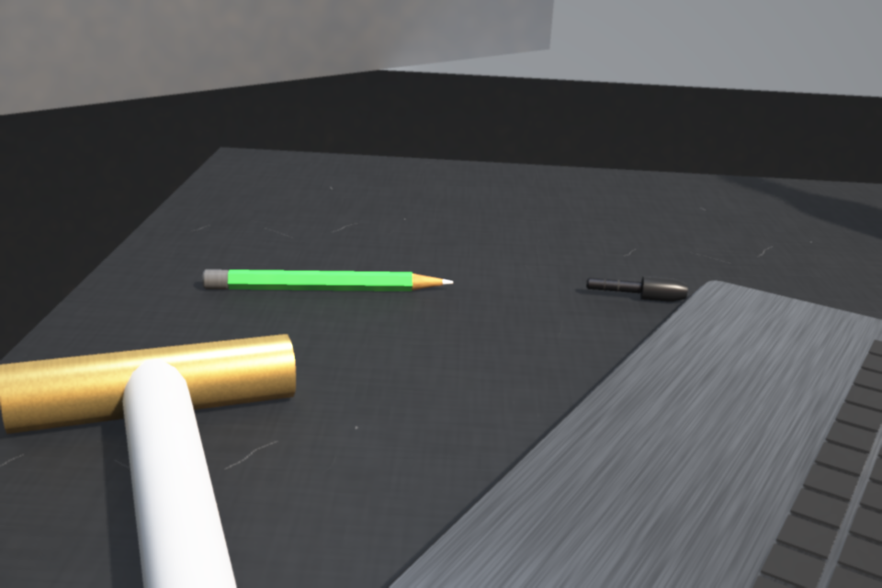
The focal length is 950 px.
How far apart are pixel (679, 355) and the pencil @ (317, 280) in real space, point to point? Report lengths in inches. 7.6 inches.
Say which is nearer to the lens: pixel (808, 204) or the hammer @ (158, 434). The hammer @ (158, 434).
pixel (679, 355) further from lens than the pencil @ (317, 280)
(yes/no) No.
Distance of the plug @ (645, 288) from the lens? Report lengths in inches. 20.2 inches.
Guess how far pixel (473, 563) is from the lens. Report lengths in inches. 11.4 inches.
